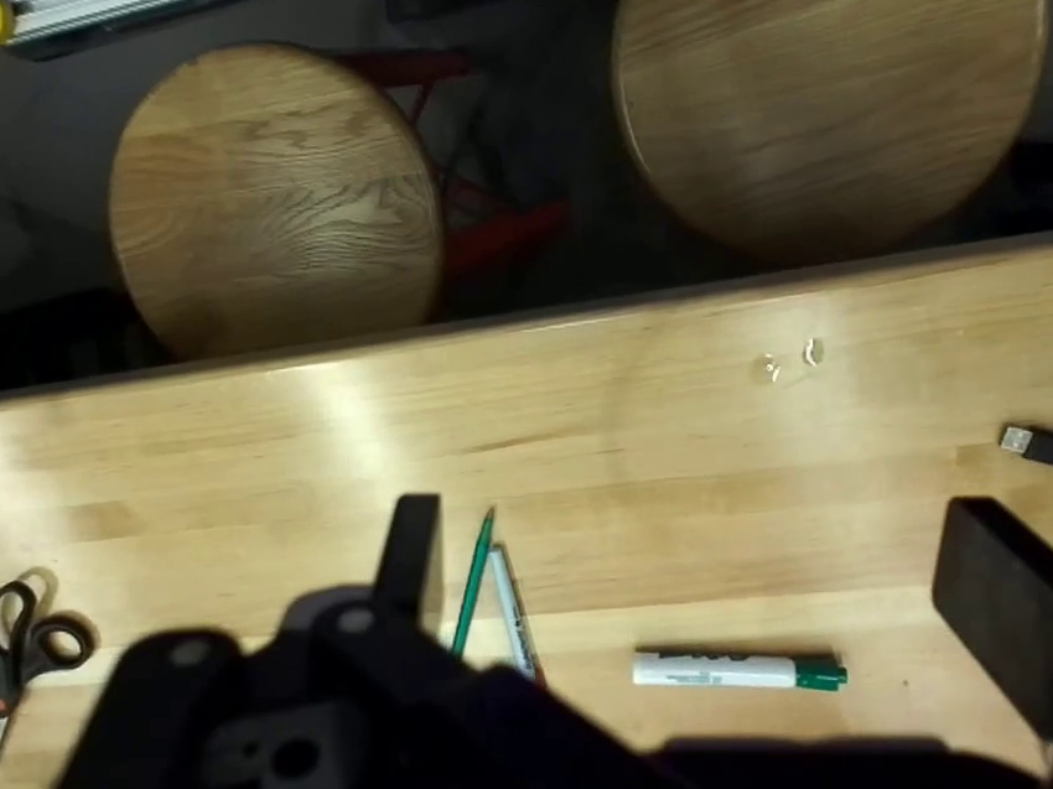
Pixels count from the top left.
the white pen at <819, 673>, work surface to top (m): 0.018
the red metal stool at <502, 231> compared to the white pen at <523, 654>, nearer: white pen
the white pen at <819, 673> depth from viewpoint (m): 0.510
